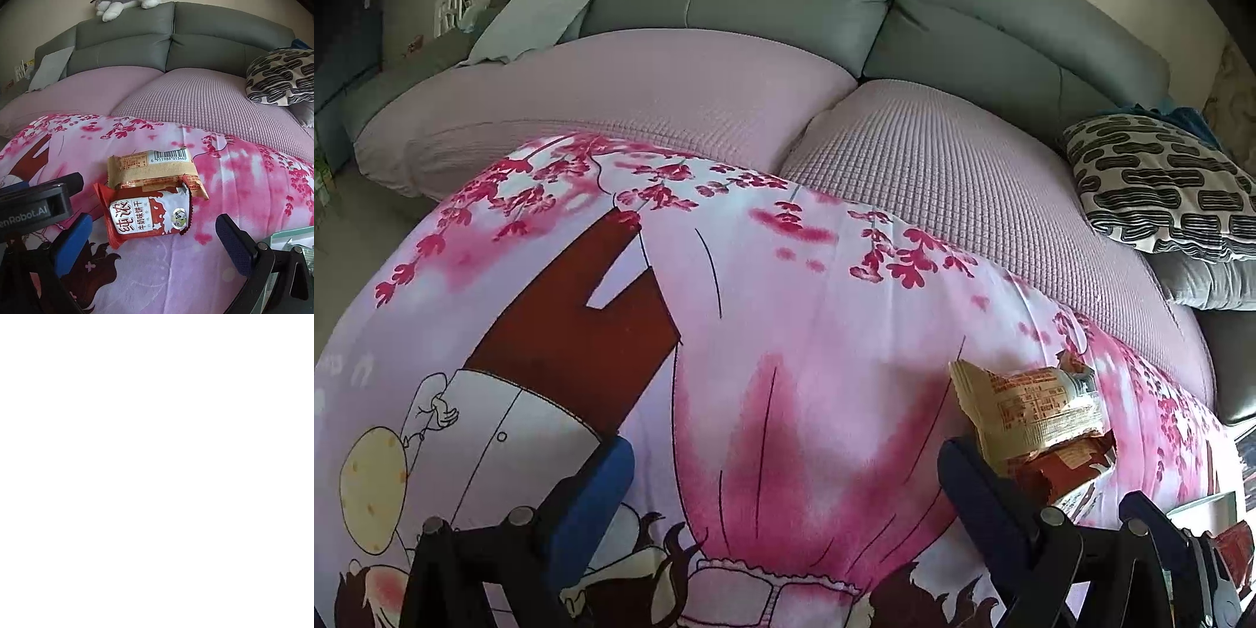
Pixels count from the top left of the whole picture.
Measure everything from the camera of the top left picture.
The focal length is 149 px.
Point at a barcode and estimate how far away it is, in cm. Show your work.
Location: (170, 155)
Edge pixels: (147, 157), (188, 154)
Size in the image = √((188 - 147)² + (157 - 154)²) = 41 px
True size ≈ 4.0 cm
Distance from the camera = focal length · true size / size in the image = 149 · 4.0 / 41 = 14.5 cm
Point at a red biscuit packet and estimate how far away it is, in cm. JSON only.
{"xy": [150, 215], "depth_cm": 11.3}
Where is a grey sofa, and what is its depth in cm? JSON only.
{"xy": [198, 48], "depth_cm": 53.0}
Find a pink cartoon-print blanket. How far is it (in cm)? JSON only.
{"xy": [234, 184], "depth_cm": 15.5}
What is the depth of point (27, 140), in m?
0.241
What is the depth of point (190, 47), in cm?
54.4
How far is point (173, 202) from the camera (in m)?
0.112
